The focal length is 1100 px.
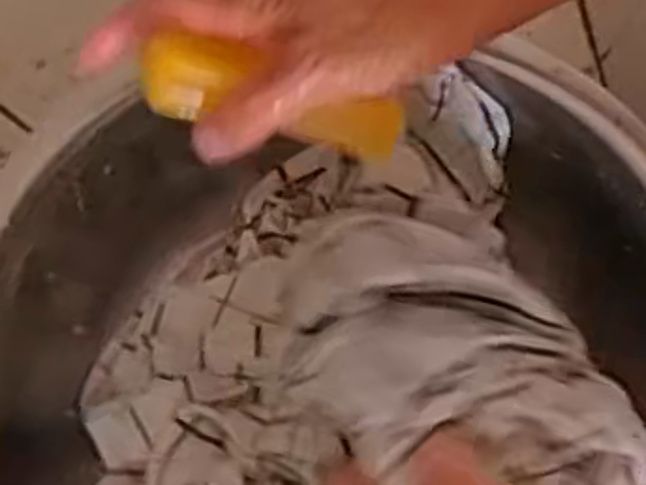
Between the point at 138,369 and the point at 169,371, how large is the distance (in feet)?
0.06

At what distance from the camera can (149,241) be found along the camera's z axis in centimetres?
59.3

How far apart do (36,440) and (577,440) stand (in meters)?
0.28

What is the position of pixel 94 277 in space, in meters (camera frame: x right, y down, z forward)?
(-0.119, 0.018, 0.583)

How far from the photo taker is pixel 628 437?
0.42m

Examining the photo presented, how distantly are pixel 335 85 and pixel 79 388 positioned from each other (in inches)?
9.31

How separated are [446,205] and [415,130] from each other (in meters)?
0.05

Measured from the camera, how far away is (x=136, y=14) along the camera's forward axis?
0.43 m

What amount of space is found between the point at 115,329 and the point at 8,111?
14.2cm

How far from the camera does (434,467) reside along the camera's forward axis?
388 mm

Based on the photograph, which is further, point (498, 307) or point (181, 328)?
point (181, 328)

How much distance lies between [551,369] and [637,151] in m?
0.13

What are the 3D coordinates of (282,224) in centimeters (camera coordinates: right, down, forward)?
(-2.1, -1.0, 57.0)

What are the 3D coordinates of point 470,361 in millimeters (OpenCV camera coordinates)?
(55, 44, 413)

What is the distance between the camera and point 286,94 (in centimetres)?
41.4

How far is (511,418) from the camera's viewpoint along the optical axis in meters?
0.40

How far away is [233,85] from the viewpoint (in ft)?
1.40

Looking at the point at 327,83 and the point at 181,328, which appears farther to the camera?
the point at 181,328

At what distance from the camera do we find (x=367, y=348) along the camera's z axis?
0.40 m

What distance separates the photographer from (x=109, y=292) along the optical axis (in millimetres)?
582
